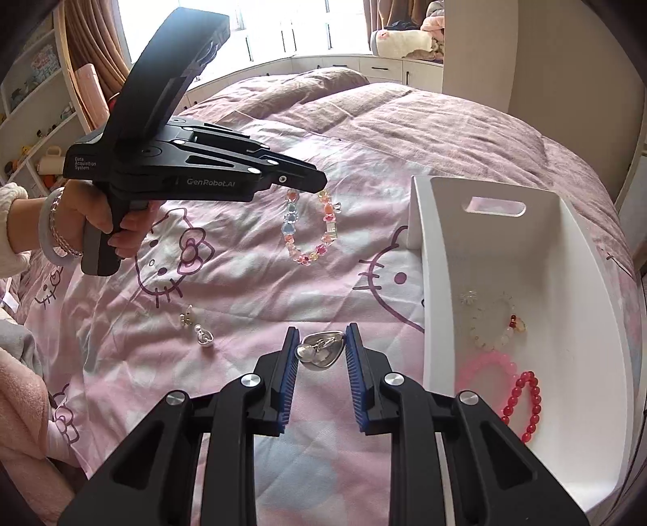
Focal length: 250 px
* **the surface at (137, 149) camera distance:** 8.9 centimeters.
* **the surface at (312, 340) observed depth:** 11.2 centimeters.
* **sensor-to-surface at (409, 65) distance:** 117.6 centimeters.
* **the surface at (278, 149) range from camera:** 43.1 centimeters.
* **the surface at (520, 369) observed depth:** 16.9 centimeters.
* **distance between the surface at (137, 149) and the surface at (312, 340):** 13.2 centimeters.
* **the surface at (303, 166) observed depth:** 16.8 centimeters.
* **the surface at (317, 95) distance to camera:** 63.4 centimeters.
